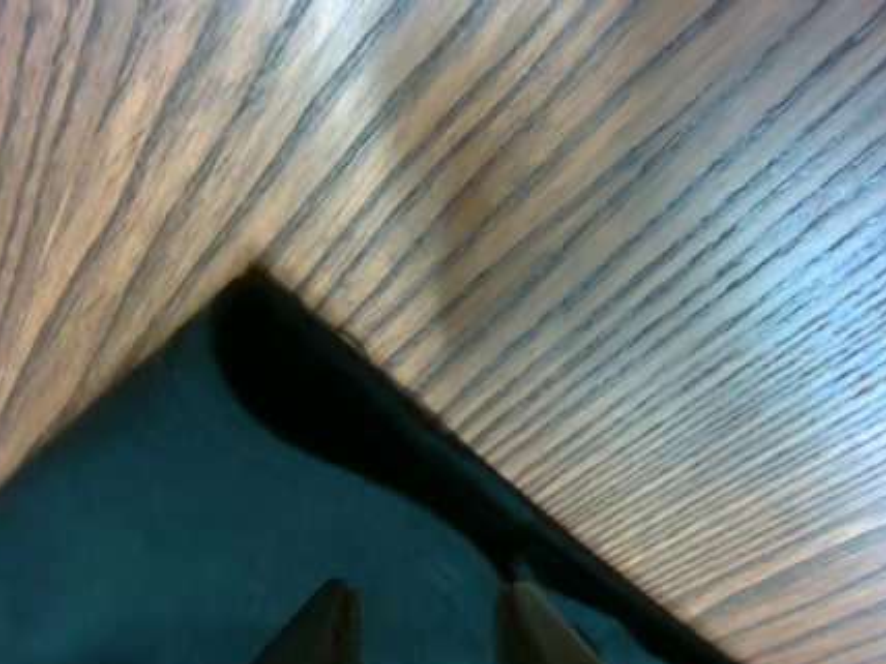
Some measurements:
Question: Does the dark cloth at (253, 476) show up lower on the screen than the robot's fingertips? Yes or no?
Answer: no

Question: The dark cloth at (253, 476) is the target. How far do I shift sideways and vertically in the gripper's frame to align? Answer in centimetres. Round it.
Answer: left 4 cm and down 2 cm

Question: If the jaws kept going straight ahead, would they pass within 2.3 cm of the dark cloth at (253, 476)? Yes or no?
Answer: no

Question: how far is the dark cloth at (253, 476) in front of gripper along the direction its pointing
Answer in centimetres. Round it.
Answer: around 7 cm

